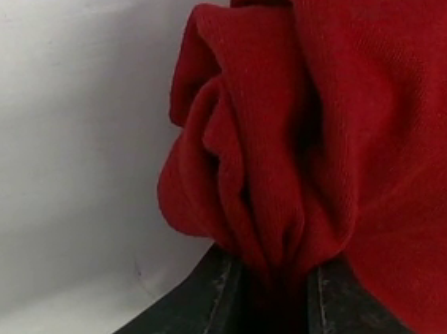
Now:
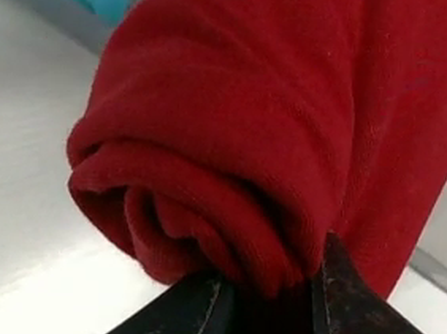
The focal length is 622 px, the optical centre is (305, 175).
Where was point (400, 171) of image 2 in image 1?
moved
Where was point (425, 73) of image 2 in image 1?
moved
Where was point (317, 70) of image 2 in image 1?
moved
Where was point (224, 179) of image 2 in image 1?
moved
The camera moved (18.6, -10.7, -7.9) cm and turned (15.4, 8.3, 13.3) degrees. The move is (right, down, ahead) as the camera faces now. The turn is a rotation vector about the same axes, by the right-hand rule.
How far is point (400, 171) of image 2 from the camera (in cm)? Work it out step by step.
Match in image 1: it moved, so can't triangulate
Depth: about 16.3 cm
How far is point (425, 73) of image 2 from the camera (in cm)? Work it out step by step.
Match in image 1: it moved, so can't triangulate
Depth: about 16.9 cm
